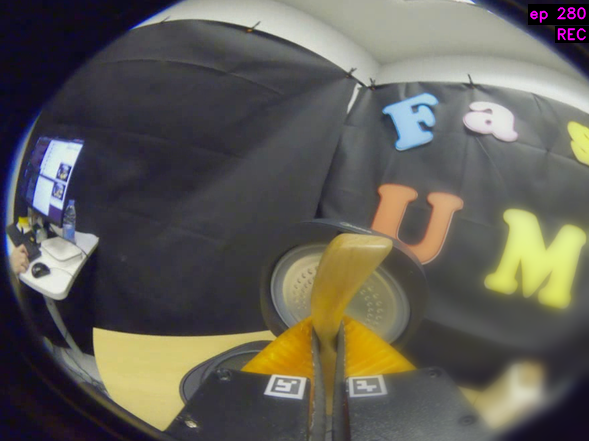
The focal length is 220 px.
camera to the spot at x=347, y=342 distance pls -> 9.6 centimetres.
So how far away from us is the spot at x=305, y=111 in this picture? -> 81.4 centimetres.
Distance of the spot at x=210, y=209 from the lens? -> 72.5 centimetres.
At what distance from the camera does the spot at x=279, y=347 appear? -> 9.5 centimetres.
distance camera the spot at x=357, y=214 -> 77.6 centimetres.
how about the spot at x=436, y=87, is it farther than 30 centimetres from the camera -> Yep.
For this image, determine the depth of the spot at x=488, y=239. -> 44.0 centimetres.
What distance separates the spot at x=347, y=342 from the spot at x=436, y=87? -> 115.4 centimetres.
